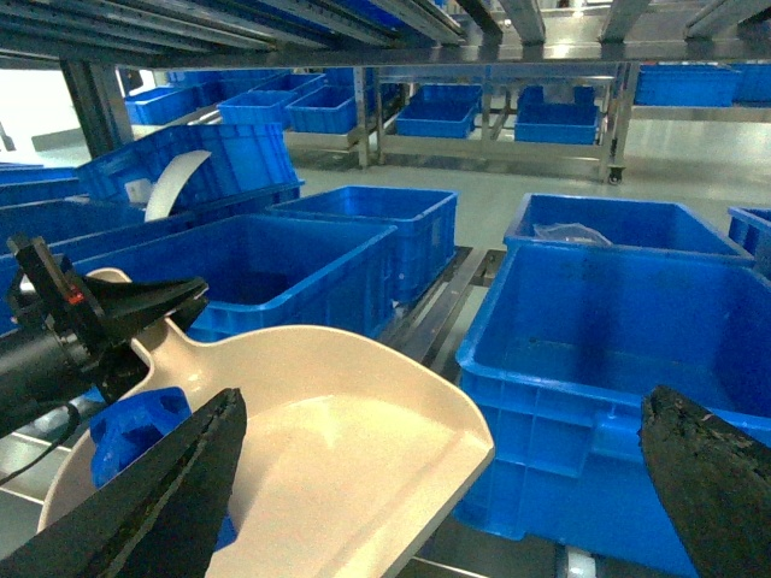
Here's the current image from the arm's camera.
- required gripper move to reach the tray seen at (349,446) (cm; count right and down and forward as positive): [-4.0, 16.9, 14.6]
